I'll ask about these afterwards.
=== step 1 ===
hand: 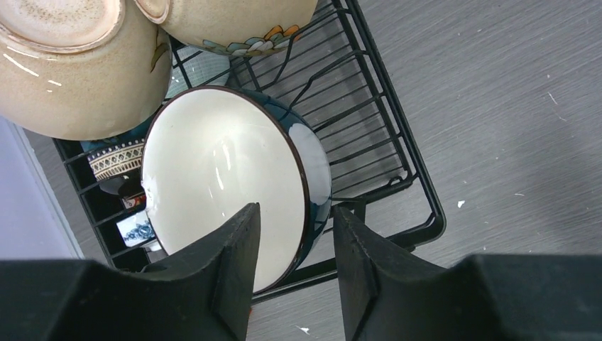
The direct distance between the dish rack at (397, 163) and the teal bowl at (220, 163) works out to 27.0cm.
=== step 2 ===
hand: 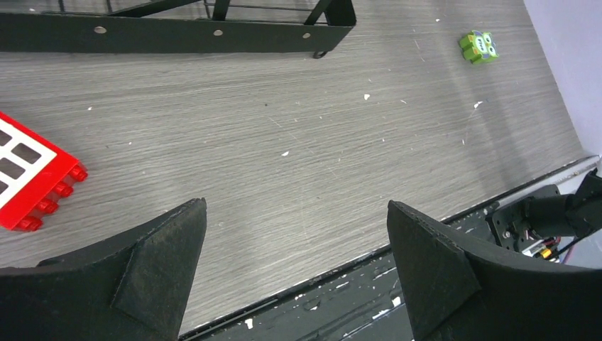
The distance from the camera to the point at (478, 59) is 52.3cm.
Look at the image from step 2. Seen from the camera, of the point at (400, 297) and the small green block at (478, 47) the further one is the small green block at (478, 47).
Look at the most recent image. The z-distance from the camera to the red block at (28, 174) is 22.0cm.
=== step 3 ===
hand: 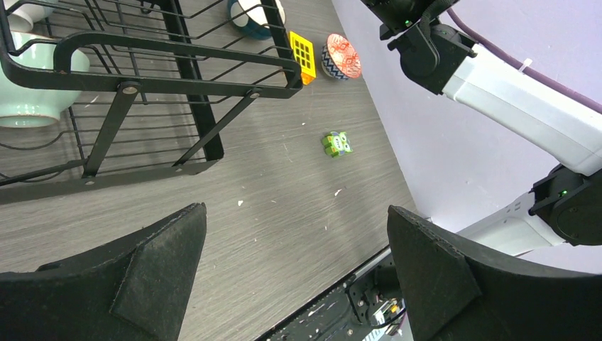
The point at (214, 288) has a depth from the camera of 41.6cm.
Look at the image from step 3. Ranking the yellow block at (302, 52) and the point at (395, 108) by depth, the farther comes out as the point at (395, 108).
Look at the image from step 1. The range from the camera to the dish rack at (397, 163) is 38.9cm.
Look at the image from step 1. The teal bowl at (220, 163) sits 17.9cm from the camera.
